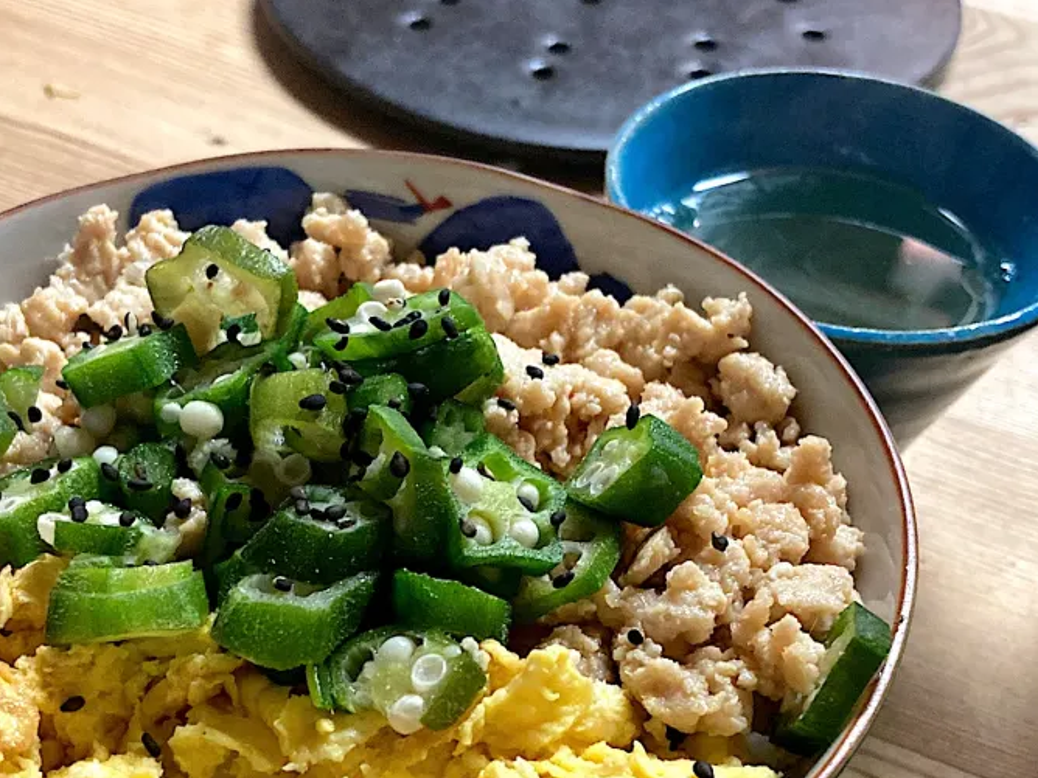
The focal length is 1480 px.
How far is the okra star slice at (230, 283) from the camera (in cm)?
23.6
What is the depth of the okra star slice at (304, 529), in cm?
20.6
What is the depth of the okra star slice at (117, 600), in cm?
19.6
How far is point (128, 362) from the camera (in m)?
0.224
